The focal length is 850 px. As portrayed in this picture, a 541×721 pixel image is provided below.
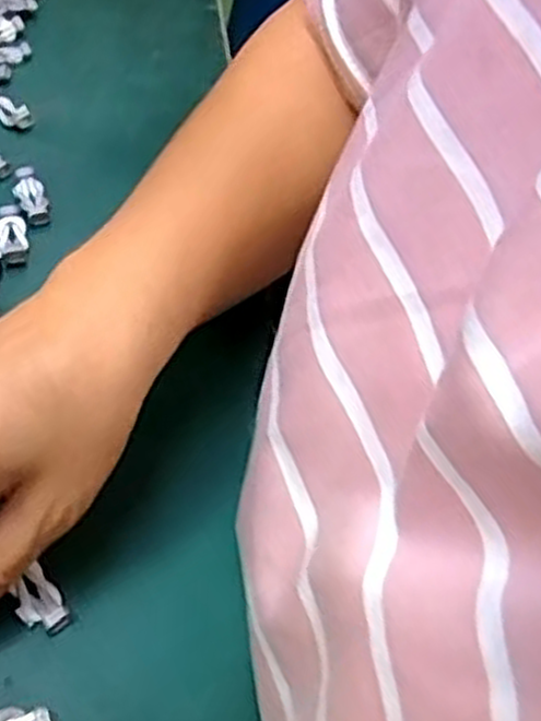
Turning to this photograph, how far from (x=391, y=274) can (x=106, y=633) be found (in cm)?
15.8

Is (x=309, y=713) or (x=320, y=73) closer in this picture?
(x=309, y=713)

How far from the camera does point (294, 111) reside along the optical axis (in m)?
0.334

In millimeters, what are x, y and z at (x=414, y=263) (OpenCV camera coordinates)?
(38, -27, 241)

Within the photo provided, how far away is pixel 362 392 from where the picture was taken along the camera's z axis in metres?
0.251

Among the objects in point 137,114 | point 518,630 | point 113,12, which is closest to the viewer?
point 518,630

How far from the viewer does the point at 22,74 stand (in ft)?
1.518

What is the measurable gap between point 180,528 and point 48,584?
0.177 feet

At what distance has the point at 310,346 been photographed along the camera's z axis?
26.3cm

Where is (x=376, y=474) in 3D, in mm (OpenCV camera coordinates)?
(28, 32, 245)

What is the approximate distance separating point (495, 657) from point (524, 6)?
14.9 centimetres

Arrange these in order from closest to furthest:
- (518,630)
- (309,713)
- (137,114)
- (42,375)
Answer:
(518,630), (309,713), (42,375), (137,114)

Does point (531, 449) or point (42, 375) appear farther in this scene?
point (42, 375)

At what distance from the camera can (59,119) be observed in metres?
0.446

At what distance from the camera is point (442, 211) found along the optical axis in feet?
0.770

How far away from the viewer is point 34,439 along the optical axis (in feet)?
0.815

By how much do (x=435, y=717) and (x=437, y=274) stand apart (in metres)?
0.111

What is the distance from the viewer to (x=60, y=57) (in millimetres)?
481

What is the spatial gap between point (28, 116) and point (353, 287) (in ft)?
0.865

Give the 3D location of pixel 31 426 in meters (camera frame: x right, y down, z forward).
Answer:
(-0.072, 0.020, 0.247)

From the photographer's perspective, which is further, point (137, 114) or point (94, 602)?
point (137, 114)

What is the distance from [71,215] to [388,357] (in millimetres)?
215

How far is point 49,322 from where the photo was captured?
27.0 centimetres
